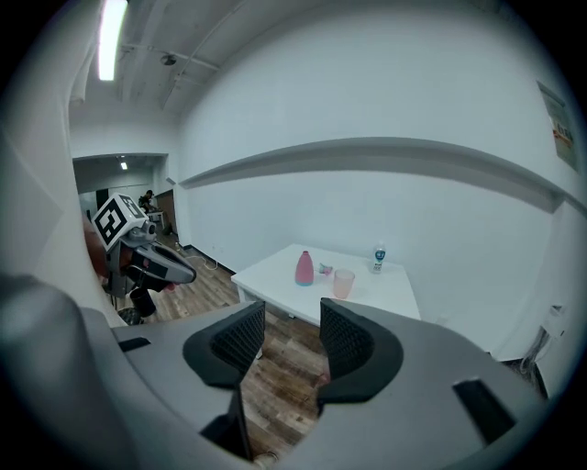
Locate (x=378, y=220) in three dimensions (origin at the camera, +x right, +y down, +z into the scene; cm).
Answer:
(55.7, -8.2, 79.2)

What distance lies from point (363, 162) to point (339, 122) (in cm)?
29.0

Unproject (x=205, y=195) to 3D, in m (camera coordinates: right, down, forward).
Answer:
(-1.373, -0.616, 2.034)

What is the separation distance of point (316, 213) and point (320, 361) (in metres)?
1.142

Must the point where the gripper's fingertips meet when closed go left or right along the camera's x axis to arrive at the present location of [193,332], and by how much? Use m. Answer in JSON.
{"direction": "left", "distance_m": 0.038}

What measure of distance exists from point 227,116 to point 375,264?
1.947 meters

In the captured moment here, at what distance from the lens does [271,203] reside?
1.266m

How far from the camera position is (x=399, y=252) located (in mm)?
747

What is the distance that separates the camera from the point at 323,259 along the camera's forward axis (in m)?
0.862

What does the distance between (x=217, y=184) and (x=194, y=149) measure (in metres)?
0.824

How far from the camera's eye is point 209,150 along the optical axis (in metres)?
1.491

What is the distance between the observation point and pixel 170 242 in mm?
3149

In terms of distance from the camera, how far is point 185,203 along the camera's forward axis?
2705mm

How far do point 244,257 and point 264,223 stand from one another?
597mm

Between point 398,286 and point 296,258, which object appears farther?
point 296,258

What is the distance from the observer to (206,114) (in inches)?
56.91

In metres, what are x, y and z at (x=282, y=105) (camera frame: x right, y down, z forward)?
(-0.061, -0.974, 0.833)

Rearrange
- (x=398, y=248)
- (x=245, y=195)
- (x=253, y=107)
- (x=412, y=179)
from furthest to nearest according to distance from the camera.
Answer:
(x=245, y=195) → (x=253, y=107) → (x=398, y=248) → (x=412, y=179)

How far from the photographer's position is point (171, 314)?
111.1 cm

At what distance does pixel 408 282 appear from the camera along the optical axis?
0.569 m

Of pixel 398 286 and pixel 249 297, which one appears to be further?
pixel 249 297

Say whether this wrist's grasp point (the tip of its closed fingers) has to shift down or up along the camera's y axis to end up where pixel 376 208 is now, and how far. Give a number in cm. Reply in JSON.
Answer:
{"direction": "up", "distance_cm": 21.0}

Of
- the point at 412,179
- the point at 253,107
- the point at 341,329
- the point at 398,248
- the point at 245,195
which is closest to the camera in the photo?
the point at 341,329

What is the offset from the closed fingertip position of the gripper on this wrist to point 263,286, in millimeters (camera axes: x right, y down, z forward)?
(-109, 180, 478)

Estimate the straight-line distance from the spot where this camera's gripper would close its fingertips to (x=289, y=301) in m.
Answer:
0.445

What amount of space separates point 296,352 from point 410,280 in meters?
0.993

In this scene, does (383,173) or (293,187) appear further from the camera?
(293,187)
